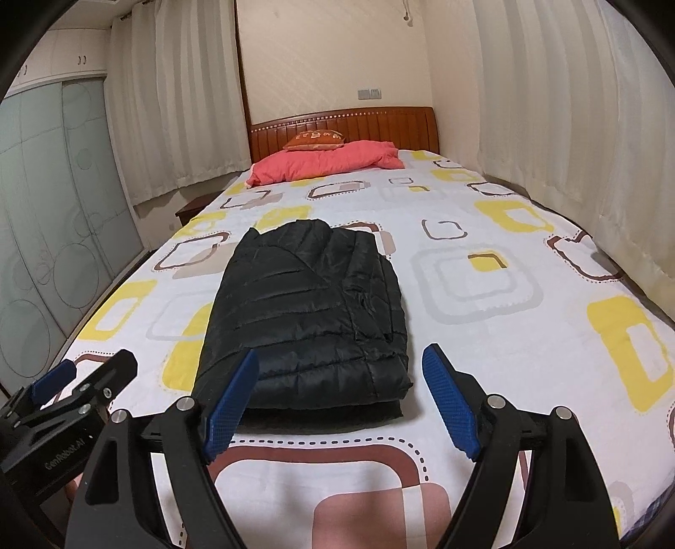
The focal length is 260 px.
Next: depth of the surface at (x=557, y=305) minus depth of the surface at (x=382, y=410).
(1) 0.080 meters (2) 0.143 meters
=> 1
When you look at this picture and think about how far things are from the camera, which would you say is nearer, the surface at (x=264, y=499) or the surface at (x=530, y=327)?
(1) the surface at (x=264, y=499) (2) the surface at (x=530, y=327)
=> 1
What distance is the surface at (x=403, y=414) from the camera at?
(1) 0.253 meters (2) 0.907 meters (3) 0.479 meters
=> 1
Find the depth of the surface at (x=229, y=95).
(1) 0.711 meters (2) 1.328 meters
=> 2
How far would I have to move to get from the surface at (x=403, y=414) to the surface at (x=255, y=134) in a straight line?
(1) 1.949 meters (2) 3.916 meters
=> 1
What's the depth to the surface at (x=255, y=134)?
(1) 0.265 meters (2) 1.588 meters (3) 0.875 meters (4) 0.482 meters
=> 2
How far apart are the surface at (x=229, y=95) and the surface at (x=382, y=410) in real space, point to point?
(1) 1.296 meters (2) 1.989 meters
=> 2
